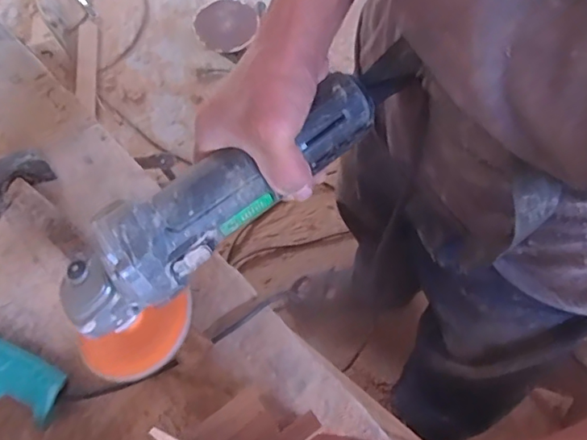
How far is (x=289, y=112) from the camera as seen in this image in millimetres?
349

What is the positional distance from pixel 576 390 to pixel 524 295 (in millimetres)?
756

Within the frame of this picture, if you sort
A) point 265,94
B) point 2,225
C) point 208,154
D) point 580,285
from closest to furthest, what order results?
point 265,94 → point 208,154 → point 580,285 → point 2,225

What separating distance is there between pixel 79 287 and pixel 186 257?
8.1 cm

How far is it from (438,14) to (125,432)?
1.495 ft

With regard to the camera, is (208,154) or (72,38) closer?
(208,154)

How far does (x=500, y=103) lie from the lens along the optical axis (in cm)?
31.7

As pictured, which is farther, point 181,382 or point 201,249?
point 181,382

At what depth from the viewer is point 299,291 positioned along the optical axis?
1227 millimetres

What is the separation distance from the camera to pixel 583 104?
27.9cm

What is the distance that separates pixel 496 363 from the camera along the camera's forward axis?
718 millimetres

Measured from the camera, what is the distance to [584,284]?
48.7 cm

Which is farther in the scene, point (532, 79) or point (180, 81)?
point (180, 81)

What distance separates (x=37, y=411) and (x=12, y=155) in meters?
0.287

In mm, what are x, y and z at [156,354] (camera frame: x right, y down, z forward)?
(-104, 102, 408)

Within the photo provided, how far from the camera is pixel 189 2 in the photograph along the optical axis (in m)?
1.706

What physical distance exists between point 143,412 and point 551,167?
41.9 centimetres

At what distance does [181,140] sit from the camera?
1.487m

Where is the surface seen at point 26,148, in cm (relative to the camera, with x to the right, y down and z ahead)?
(-32.0, -8.5, 63.7)

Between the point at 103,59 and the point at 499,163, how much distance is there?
4.646ft

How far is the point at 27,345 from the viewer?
54.6 centimetres

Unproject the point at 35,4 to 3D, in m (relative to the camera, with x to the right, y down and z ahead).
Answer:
(-0.753, -0.628, 1.552)

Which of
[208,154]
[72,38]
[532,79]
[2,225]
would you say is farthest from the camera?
[72,38]
